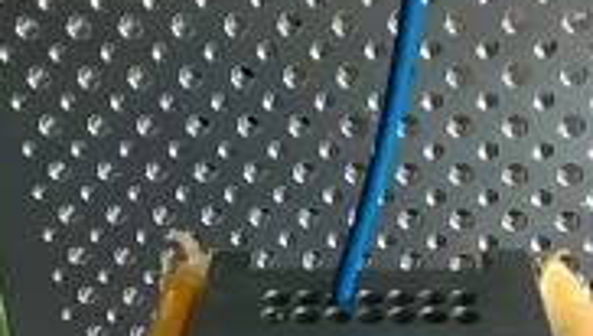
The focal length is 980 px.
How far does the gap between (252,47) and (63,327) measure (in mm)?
164

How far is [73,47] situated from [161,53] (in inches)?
1.31

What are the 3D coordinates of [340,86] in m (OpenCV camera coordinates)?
(0.016, -0.030, 0.360)

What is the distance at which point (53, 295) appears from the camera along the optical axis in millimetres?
432

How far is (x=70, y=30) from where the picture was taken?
0.371 meters

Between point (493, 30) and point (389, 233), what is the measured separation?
93mm

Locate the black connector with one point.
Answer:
[369,331]

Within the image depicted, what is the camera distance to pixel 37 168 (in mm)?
402

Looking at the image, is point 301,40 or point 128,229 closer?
point 301,40

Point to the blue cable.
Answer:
(408, 40)

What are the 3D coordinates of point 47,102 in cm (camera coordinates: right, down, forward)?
(-9.6, -2.5, 38.7)

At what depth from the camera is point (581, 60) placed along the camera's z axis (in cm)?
33.8

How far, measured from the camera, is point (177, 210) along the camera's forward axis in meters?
0.399

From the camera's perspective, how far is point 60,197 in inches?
16.02

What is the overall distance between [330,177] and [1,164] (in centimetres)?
13.5

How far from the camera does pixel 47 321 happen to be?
1.442ft

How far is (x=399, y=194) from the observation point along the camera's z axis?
0.376 m
